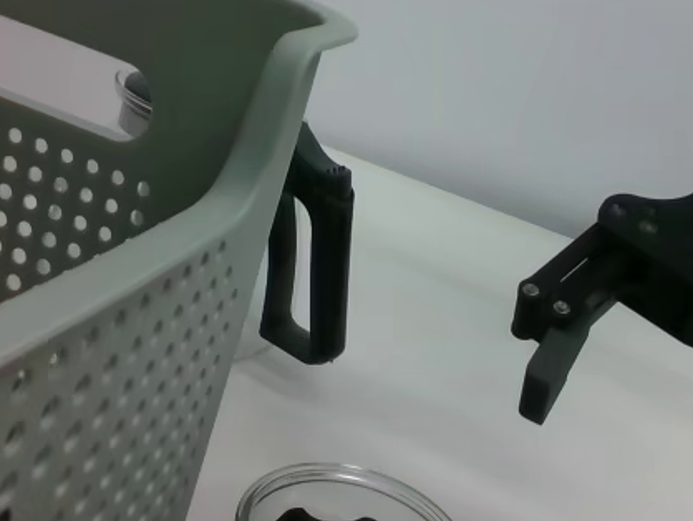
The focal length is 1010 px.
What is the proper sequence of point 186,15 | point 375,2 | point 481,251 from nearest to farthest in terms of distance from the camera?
1. point 186,15
2. point 481,251
3. point 375,2

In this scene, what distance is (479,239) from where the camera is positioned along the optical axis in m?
0.776

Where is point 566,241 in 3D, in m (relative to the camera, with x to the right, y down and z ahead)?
(0.182, -0.016, 0.830)

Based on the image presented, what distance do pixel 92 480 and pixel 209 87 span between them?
0.471 ft

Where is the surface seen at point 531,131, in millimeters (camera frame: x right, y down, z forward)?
(158, -110, 852)

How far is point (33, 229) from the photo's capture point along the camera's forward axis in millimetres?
353

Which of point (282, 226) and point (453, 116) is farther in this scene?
point (453, 116)

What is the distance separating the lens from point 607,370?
609mm

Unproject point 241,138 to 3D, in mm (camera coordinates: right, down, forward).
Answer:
(-25, -29, 236)

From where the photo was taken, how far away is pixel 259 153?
0.234 meters

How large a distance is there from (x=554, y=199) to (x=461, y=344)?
0.317 metres

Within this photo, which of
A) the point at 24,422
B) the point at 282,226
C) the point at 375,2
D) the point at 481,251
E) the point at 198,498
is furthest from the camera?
the point at 375,2

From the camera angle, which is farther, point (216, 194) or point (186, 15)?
point (186, 15)

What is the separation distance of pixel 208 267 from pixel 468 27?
64.7 centimetres

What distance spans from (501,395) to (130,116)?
24.1 cm

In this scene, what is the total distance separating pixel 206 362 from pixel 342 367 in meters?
0.255

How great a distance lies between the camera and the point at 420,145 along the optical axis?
2.920 feet

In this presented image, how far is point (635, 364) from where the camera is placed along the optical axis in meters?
0.629

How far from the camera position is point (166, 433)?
0.258m

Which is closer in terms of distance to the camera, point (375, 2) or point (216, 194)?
point (216, 194)

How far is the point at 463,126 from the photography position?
2.858 feet

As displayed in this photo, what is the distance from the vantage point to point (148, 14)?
320 millimetres

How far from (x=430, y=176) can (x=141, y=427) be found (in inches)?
26.81
